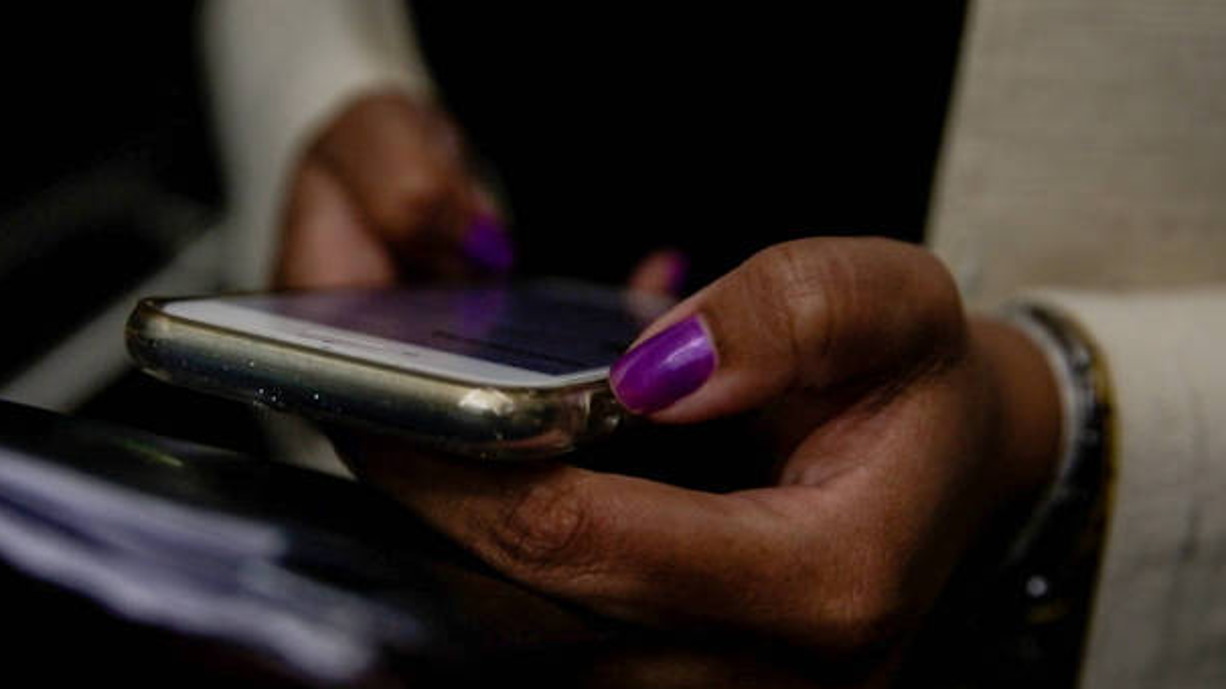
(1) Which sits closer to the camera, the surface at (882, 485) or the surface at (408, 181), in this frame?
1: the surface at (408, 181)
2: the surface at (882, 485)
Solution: 2
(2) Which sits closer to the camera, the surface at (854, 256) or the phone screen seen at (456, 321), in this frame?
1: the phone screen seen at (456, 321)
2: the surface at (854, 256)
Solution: 2
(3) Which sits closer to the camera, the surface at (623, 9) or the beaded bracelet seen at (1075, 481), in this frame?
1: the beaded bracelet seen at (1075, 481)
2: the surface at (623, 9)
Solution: 1
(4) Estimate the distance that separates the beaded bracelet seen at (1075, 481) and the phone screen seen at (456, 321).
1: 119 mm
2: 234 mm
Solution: 1
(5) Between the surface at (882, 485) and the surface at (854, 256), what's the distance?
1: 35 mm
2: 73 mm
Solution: 1
